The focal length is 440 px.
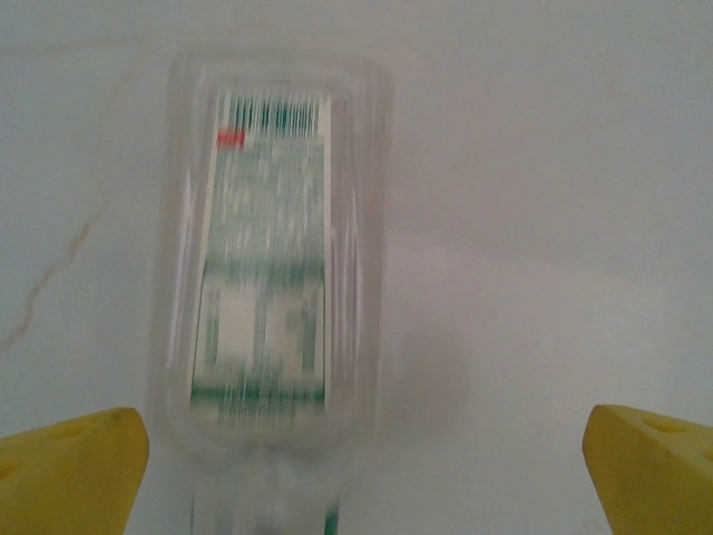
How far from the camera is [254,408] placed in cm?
9.5

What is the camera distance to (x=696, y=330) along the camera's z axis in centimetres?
16.4

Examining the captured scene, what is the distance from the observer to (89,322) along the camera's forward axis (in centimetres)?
14.9

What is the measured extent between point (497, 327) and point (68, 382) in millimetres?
150

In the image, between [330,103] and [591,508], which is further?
[591,508]

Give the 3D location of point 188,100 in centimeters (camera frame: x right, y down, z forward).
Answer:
(-6.0, -5.9, 15.4)

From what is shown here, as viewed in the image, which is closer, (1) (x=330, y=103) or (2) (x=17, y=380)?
(1) (x=330, y=103)

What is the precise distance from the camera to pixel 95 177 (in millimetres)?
151

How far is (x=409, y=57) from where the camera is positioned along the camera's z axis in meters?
0.16

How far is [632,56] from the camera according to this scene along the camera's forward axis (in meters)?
0.17

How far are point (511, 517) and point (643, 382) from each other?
6.9cm

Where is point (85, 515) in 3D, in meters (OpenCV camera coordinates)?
(-0.047, 0.043, 0.075)

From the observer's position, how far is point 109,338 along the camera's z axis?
5.86 inches

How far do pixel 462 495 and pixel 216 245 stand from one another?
0.408ft

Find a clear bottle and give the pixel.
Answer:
(273, 301)

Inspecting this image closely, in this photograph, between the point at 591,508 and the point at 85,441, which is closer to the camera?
the point at 85,441

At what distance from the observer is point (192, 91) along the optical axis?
0.507 ft

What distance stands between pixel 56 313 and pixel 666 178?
0.23m
